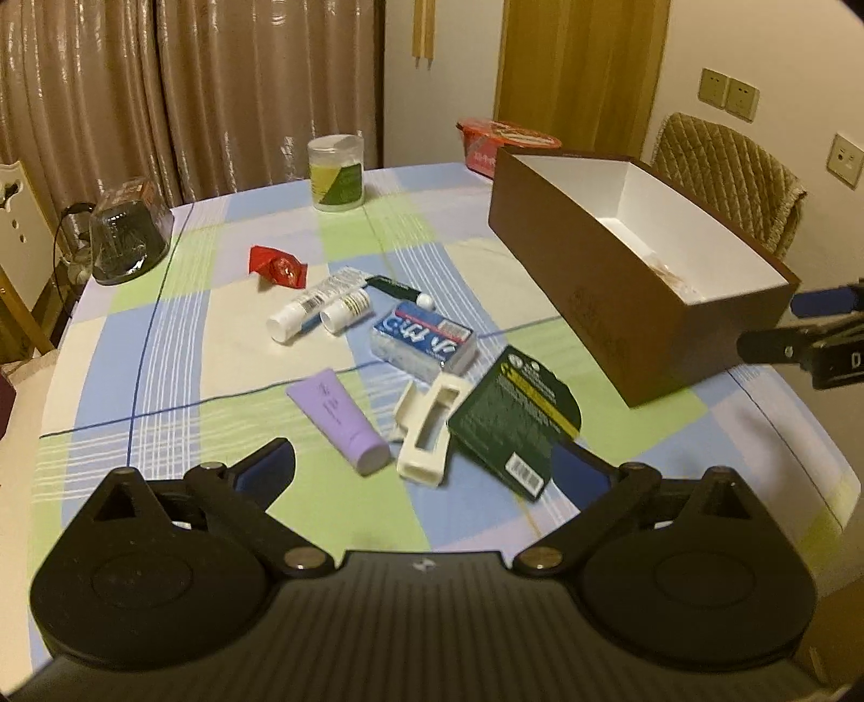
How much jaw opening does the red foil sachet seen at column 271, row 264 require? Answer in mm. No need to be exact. 36 millimetres
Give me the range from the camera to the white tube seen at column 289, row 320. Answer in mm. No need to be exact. 354 millimetres
